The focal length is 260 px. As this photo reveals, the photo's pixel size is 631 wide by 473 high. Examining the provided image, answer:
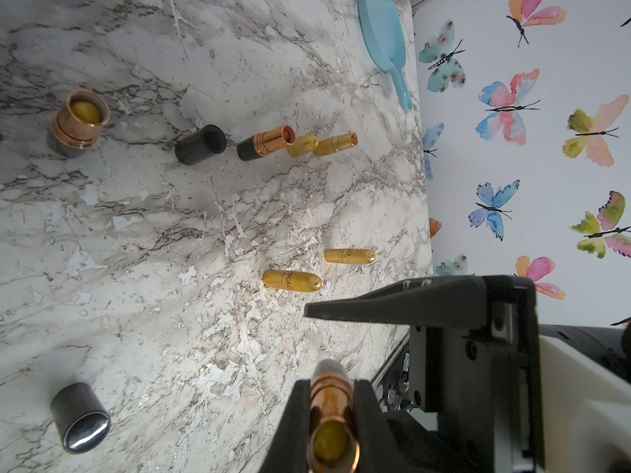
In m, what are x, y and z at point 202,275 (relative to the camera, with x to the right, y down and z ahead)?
(-0.099, 0.033, 0.239)

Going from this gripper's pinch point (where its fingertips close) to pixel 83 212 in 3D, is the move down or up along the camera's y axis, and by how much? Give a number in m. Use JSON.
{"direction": "up", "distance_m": 0.067}

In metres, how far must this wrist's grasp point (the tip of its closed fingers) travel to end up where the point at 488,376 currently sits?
0.06

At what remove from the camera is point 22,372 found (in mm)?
160

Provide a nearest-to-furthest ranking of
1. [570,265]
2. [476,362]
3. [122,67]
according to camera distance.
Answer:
[476,362] → [122,67] → [570,265]

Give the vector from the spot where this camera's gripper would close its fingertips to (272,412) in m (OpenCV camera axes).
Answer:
(-0.052, 0.131, 0.200)

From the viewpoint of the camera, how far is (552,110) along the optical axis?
556 mm

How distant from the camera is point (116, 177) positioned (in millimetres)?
194

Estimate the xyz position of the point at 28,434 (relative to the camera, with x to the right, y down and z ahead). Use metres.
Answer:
(-0.169, 0.109, 0.161)

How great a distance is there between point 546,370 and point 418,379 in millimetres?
60

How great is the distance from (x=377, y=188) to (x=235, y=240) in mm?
307

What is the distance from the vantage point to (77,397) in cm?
16.2

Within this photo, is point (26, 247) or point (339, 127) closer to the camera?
point (26, 247)

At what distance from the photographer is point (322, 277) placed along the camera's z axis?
1.193 feet

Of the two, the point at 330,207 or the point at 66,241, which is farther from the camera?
the point at 330,207

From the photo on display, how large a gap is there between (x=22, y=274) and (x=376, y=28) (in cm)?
55.2

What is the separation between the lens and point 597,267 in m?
0.56

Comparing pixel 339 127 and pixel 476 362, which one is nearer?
pixel 476 362

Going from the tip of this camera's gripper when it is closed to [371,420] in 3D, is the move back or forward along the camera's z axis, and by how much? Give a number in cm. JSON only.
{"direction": "back", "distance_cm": 2.4}

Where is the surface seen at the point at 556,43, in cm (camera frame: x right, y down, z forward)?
(49.9, -37.5, 53.3)

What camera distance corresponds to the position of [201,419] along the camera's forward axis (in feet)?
0.77

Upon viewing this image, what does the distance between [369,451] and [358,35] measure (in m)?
0.53

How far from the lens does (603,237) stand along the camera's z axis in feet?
1.77

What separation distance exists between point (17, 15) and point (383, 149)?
45.7 centimetres

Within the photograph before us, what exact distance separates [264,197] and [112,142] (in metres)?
0.13

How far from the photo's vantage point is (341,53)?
40.4 cm

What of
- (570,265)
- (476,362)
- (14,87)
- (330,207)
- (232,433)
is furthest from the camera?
(570,265)
